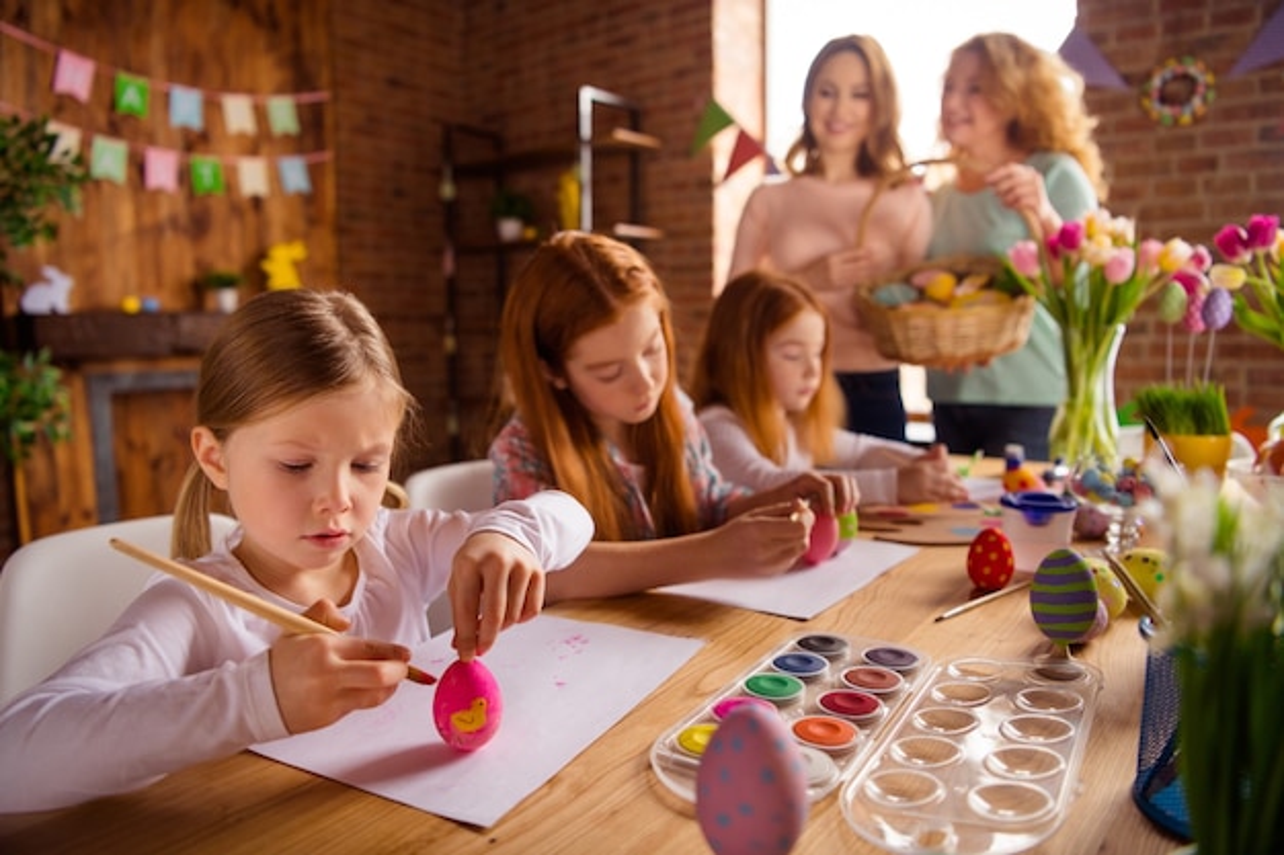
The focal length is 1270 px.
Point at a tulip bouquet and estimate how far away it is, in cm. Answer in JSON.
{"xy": [1096, 312], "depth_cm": 198.6}
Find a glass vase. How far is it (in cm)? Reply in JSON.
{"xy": [1088, 396], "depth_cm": 201.7}
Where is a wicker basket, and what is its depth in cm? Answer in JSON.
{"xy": [946, 322], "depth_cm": 212.8}
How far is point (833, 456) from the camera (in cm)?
222.0
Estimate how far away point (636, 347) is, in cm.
157.3
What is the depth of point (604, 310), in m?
1.564
